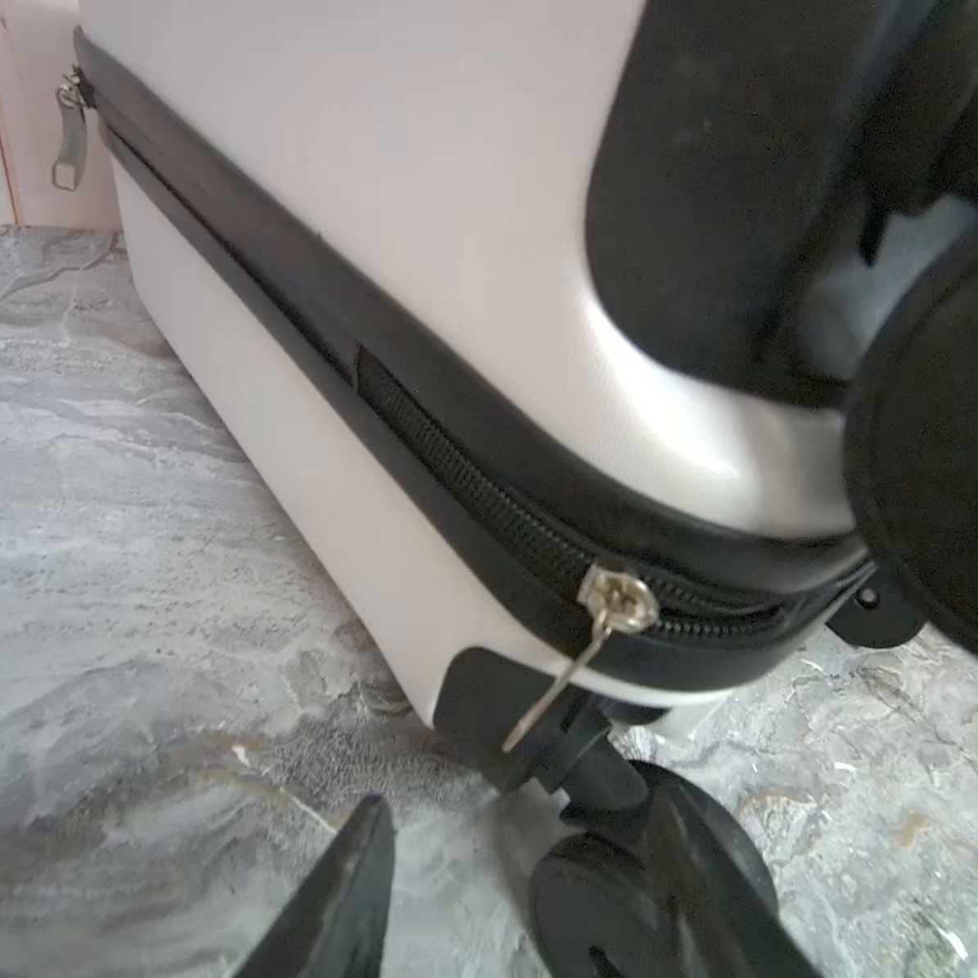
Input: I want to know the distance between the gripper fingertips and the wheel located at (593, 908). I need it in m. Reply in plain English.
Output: It's 0.070 metres.
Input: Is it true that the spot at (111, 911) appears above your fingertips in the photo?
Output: No.
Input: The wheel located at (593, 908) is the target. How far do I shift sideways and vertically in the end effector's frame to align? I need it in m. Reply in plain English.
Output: It's 0.020 metres to the right and 0.063 metres down.
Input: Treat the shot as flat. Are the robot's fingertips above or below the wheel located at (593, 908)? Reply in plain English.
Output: The robot's fingertips appear above the wheel located at (593, 908) in the shot.
